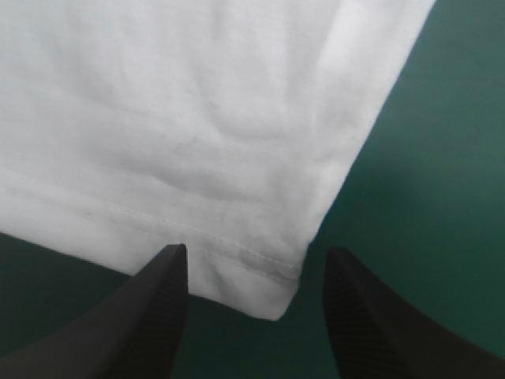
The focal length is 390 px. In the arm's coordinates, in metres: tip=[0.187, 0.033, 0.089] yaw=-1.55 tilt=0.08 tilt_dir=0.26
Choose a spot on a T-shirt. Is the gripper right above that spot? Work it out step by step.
T-shirt: at (206, 125)
Going straight down, the gripper lands at: (256, 252)
Offset right in the image ≈ -0.017 m
Offset up in the image ≈ 0.043 m
Image right, in the arm's axes = (cos(yaw), sin(yaw)) = (cos(-1.55), sin(-1.55)) = (0.021, -1.000)
Image up, in the arm's axes = (-sin(yaw), cos(yaw)) = (1.000, 0.021)
Move = offset right × image right + offset up × image up = -0.017 × (0.021, -1.000) + 0.043 × (1.000, 0.021) = (0.043, 0.018) m
Goal = tip + move = (0.187, 0.033) + (0.043, 0.018) = (0.230, 0.051) m
Length of the move = √(0.043² + 0.018²) = 0.047 m
Lined up (within 0.02 m)? 0.047 ≥ 0.02, so no
